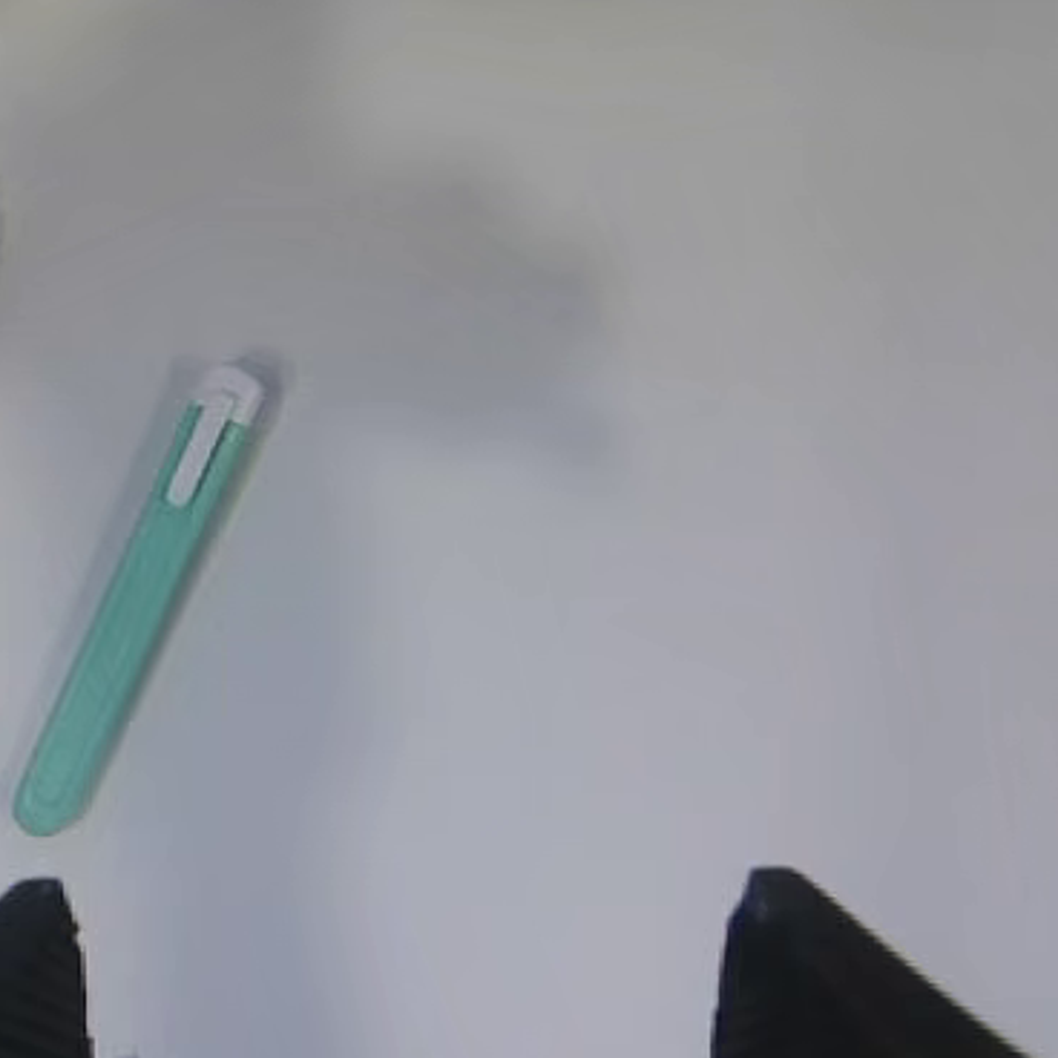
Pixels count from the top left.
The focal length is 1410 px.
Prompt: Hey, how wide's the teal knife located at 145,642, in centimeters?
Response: 2 cm.

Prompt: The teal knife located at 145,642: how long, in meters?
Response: 0.13 m.

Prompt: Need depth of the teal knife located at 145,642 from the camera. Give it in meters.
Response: 0.35 m.

